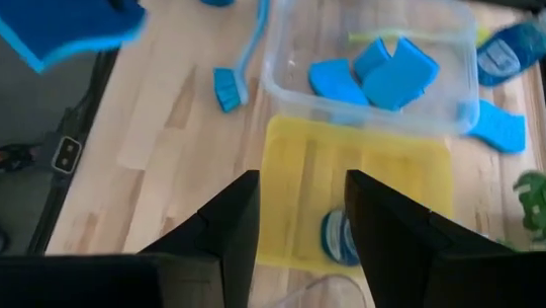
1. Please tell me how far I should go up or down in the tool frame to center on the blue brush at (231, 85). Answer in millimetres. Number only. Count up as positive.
-60
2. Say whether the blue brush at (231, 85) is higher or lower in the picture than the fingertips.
higher
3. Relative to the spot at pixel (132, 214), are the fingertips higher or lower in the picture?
higher
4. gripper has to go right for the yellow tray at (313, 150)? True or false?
true
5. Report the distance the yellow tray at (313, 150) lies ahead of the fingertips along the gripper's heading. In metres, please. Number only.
0.354
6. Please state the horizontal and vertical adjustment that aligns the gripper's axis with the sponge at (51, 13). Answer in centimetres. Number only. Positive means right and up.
[-16.6, 4.9]
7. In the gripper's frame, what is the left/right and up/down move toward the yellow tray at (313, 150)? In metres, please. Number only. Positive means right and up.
[0.045, -0.153]
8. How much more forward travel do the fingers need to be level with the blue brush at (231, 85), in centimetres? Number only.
38.0
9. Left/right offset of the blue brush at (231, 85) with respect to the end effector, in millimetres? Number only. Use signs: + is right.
-79
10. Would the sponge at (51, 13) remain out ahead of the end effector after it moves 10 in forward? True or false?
false
